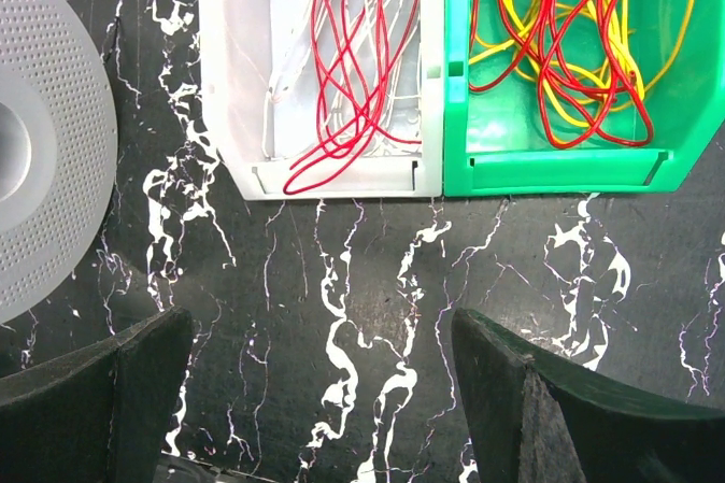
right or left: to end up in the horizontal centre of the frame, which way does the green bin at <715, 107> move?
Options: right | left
left
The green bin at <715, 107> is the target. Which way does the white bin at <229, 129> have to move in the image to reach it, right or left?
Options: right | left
right
